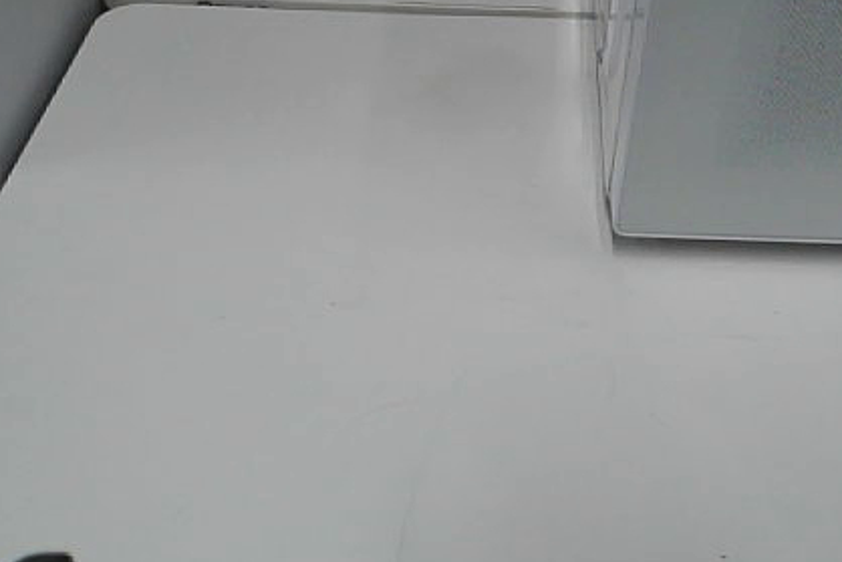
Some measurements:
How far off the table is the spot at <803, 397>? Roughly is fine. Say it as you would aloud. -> Zero centimetres.
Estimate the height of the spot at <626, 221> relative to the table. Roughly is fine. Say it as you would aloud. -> Three centimetres.
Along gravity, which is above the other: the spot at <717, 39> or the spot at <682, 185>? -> The spot at <717, 39>.
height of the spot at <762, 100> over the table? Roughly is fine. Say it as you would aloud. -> Ten centimetres.
